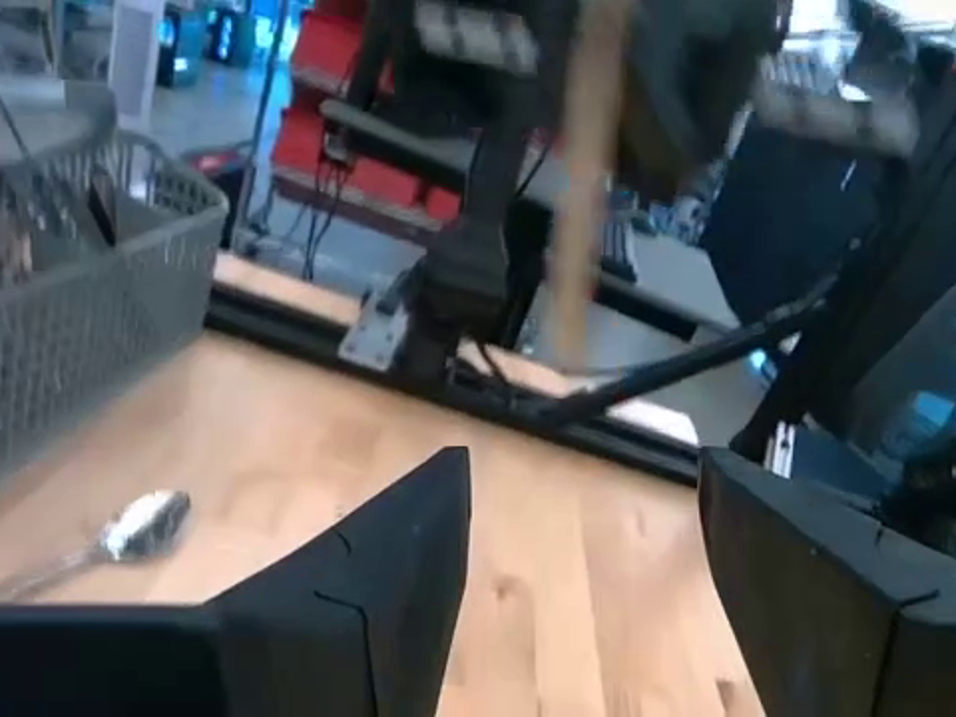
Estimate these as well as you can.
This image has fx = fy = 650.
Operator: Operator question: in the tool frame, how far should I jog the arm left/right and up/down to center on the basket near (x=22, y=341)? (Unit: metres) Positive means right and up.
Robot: (-0.295, -0.055)
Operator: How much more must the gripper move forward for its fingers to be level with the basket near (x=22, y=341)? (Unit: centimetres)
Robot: 24.4
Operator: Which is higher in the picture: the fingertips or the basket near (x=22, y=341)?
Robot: the basket near (x=22, y=341)
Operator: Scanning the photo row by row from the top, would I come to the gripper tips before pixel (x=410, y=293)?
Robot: no
